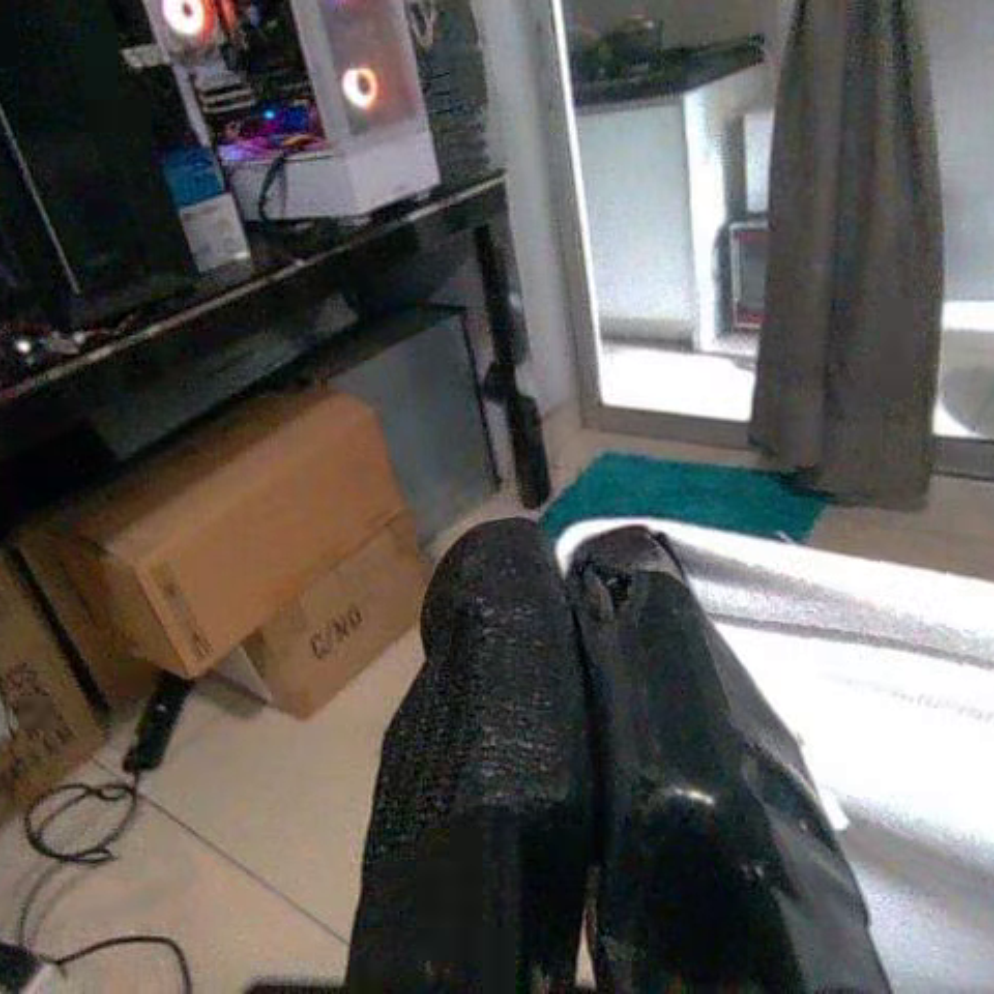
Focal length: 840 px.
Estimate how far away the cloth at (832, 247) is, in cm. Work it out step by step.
Real size ≈ 23.7 cm
Endpoints: (771, 244), (940, 254)
Size in the image = sqrt((940 - 771)^2 + (254 - 244)^2) = 169 px
Depth = focal length * real size / size in the image = 840 * 23.7 / 169 = 117.8 cm
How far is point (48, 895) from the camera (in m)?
1.098
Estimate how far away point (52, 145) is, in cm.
88.0
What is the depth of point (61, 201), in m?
0.899
